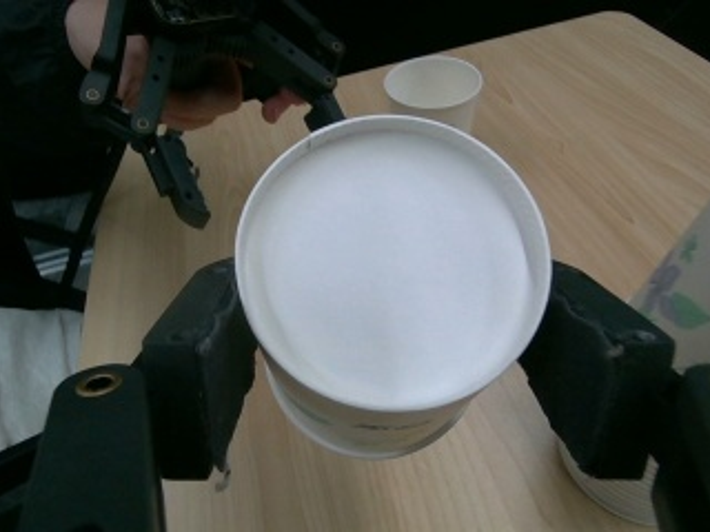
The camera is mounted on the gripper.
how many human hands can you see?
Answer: just one
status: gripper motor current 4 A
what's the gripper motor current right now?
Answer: the gripper motor current is 4 A.
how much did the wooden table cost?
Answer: i can't tell what the table cost from a photo.
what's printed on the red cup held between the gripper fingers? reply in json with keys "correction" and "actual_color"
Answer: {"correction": "the cup between the gripper fingers isn't red", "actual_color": "white"}
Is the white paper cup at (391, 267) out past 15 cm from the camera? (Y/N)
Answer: N
